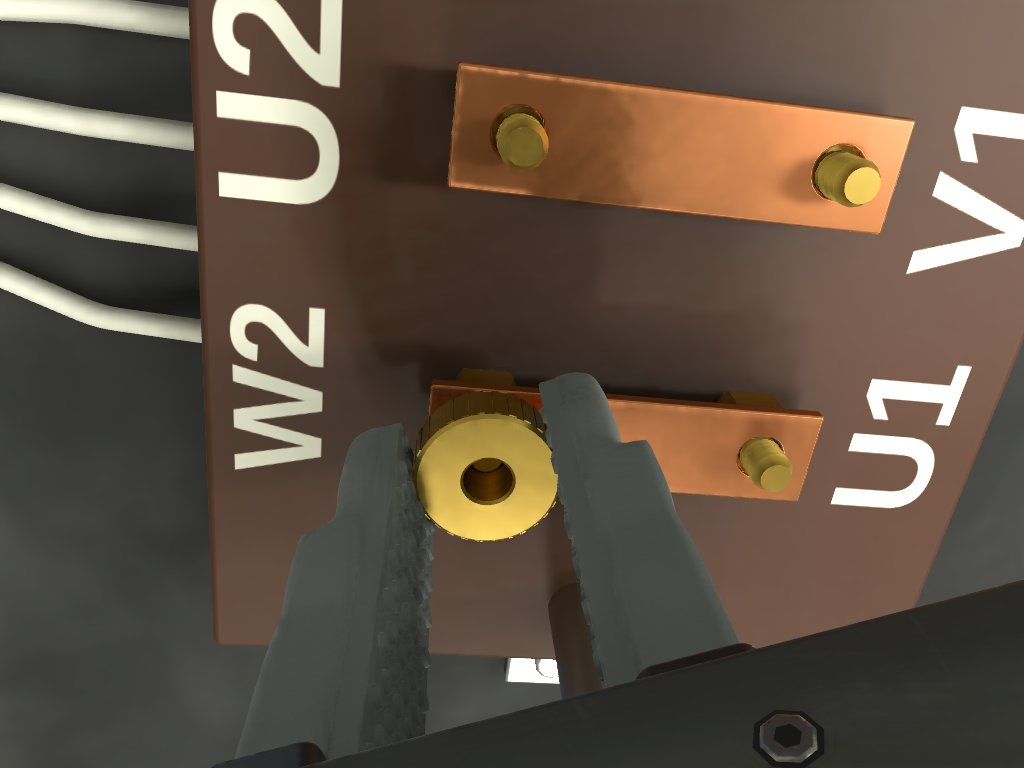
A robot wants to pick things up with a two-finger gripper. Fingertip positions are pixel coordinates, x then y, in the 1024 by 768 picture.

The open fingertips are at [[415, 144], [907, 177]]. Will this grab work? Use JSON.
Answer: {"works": true}

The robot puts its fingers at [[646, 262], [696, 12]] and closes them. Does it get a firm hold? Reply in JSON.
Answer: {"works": true}

